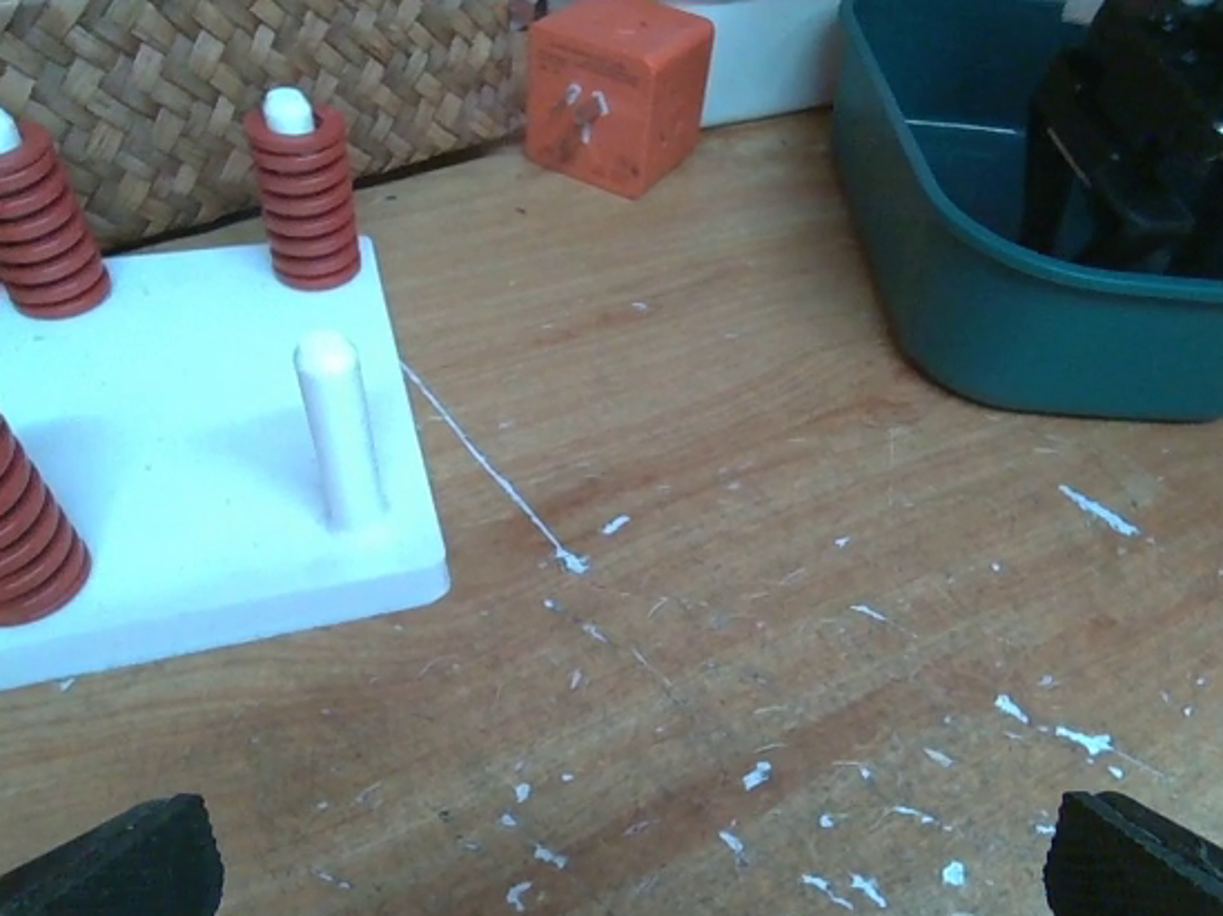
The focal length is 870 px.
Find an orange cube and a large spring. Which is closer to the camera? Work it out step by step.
Orange cube: pixel (618, 74), depth ≈ 34.6 cm
Large spring: pixel (306, 177), depth ≈ 26.6 cm
Comparison: 26.6 < 34.6
Answer: large spring
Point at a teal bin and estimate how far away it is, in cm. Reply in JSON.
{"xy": [1014, 326], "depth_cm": 27.3}
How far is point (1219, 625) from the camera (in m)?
0.254
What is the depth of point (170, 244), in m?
0.327
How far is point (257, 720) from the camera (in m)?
0.208
